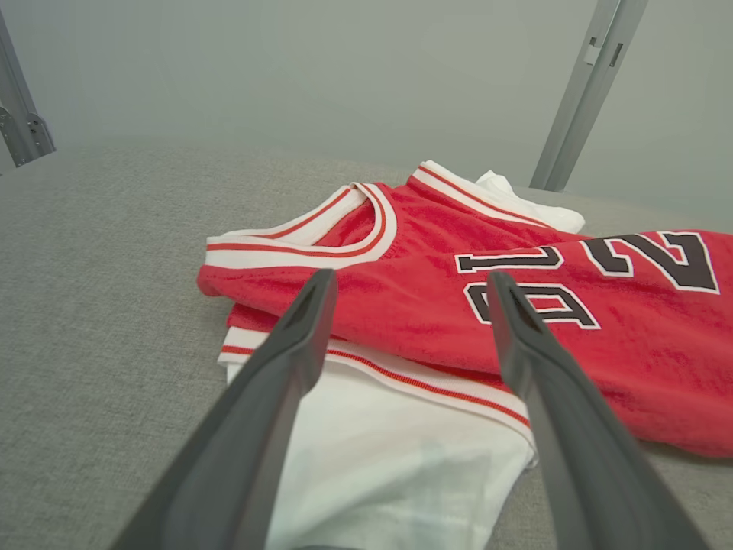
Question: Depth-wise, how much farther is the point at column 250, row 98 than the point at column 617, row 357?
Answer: Around 48.0 cm deeper.

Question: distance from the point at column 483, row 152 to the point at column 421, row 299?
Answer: 55.7 cm

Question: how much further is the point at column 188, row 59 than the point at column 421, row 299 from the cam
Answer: The point at column 188, row 59 is farther by 43.7 cm.

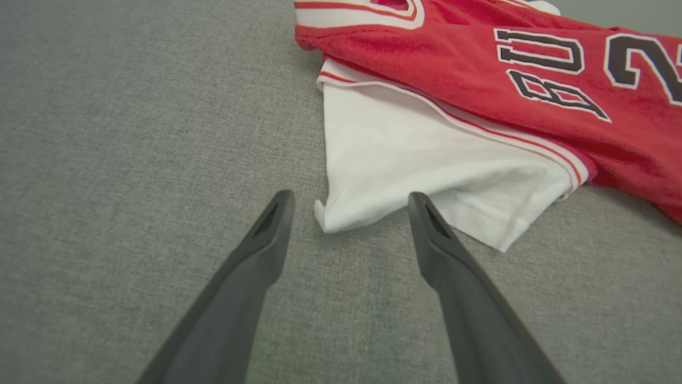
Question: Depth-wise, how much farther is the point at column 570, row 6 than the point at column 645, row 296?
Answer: Around 44.3 cm deeper.

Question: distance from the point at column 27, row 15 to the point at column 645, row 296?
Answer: 41.8 cm

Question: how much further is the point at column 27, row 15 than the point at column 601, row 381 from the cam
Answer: The point at column 27, row 15 is farther by 5.5 cm.

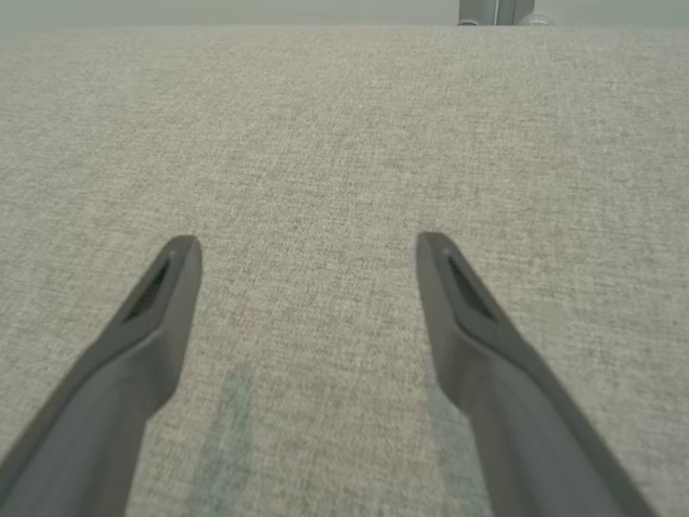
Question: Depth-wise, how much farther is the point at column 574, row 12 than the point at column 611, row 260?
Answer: Around 38.0 cm deeper.

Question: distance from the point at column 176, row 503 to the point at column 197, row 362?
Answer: 3.3 cm

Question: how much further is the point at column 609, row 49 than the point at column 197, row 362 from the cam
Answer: The point at column 609, row 49 is farther by 10.9 cm.

